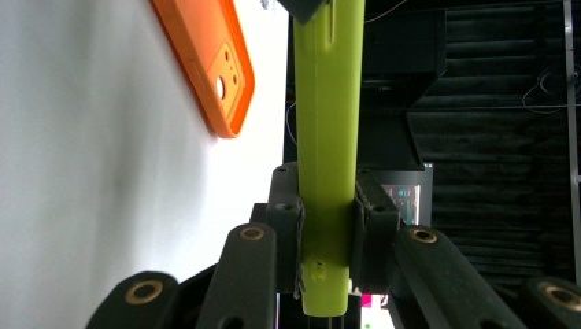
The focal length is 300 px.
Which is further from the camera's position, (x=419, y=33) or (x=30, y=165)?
(x=419, y=33)

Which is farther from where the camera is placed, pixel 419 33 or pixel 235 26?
pixel 419 33

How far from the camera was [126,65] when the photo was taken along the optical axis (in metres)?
0.124

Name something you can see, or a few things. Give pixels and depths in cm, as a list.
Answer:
- orange phone case (211, 62): 19.3 cm

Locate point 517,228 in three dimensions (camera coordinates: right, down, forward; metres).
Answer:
(1.323, 0.373, 1.723)

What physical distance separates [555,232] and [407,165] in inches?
43.79

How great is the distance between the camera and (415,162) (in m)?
1.360

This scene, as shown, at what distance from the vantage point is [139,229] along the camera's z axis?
13.4 centimetres

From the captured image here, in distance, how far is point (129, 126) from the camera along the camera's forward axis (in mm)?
126

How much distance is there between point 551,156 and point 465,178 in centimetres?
50.7

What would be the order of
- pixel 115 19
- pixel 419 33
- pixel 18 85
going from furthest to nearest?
pixel 419 33 → pixel 115 19 → pixel 18 85

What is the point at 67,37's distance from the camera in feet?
0.318

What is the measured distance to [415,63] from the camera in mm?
1188

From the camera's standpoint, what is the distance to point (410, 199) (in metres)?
1.463

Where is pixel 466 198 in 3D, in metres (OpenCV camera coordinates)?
(1.052, 0.201, 1.768)

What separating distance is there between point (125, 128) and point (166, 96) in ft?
0.112

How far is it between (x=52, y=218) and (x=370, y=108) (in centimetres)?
153.4

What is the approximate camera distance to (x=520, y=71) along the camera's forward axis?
1804 millimetres
